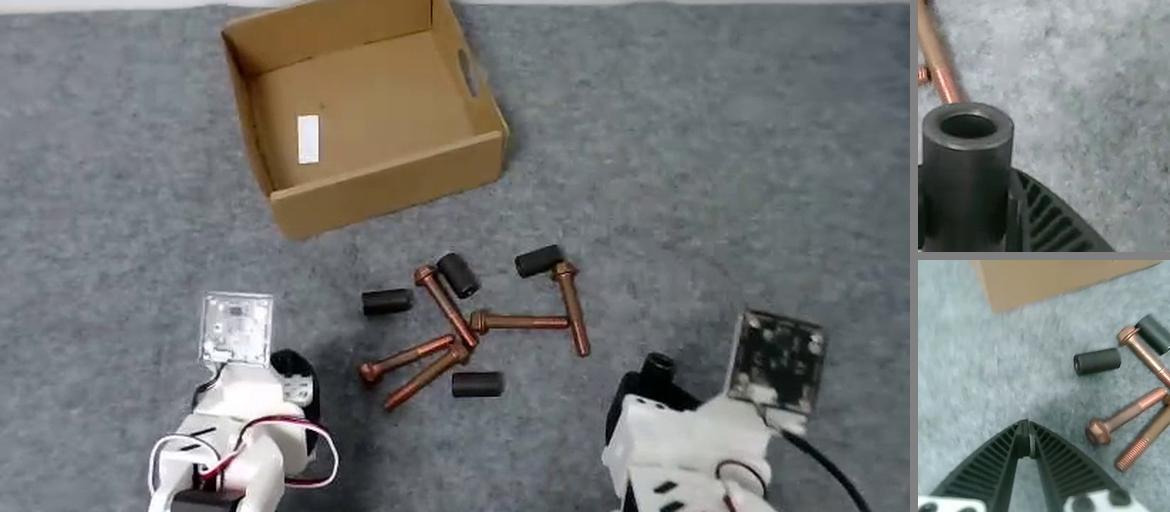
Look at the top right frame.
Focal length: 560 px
| nearer the camera, point column 994, row 238 or point column 983, row 90 | point column 994, row 238 |
| point column 1040, row 120 to point column 1080, row 201 straight line | 4.0 cm |
| estimated 3D distance, point column 994, row 238 to point column 1149, row 96 | 14.4 cm |
| range to point column 997, row 97 | 26.0 cm |
| point column 1149, row 96 distance from viewpoint | 25.5 cm |
| Euclidean point column 1004, row 15–point column 983, row 90 | 4.0 cm |
